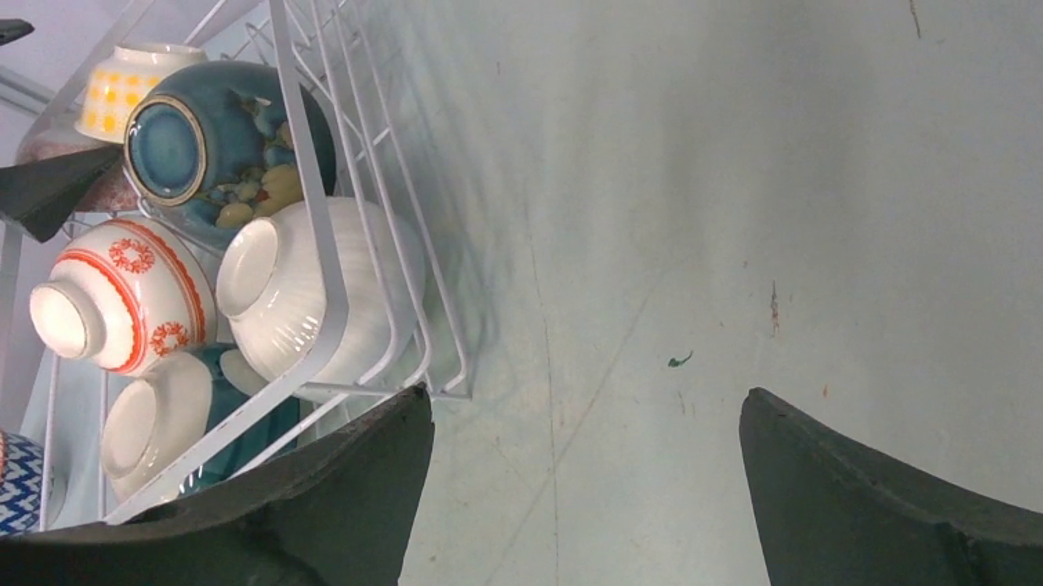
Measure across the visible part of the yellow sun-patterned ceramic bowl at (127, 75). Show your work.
Actual size: about 8.8 cm
Opposite edges: (81, 132), (170, 44)
Size in pixels = sqrt((170 - 81)^2 + (132 - 44)^2) = 125 px
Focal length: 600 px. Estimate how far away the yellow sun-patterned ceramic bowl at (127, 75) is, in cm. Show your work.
Distance from the camera = focal length * actual size / size in pixels = 600 * 8.8 / 125 = 42.2 cm
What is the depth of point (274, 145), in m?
0.345
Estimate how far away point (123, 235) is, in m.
0.374
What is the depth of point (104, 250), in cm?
36.5
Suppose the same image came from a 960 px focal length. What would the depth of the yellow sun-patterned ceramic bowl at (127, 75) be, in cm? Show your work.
Distance from the camera = focal length * actual size / size in pixels = 960 * 8.8 / 125 = 67.6 cm
